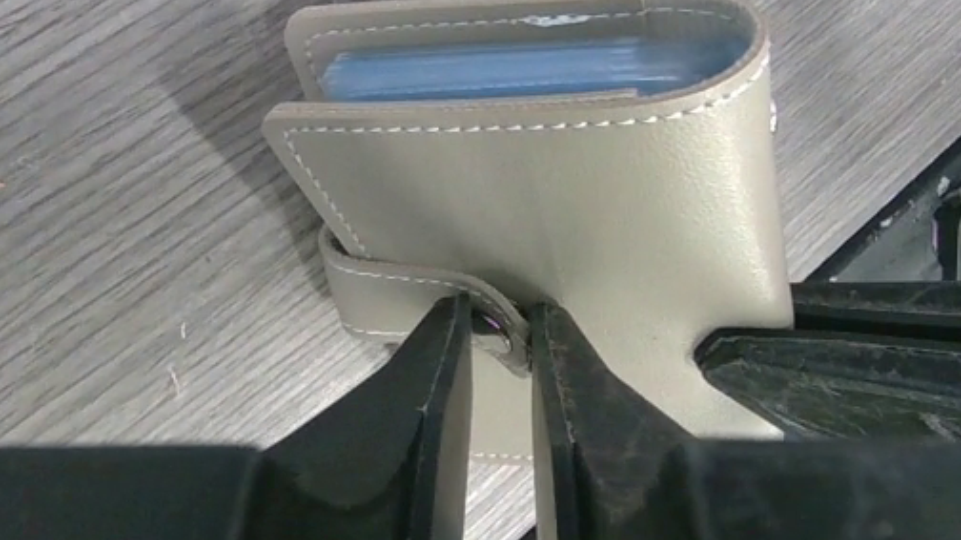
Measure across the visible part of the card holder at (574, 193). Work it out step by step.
Real size ≈ 8.0 cm
Edge pixels: (320, 241), (776, 204)
Apparent size = sqrt((776 - 320)^2 + (241 - 204)^2) = 457 px
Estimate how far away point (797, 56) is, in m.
0.224
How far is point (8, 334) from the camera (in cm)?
13.3
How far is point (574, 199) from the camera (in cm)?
12.3
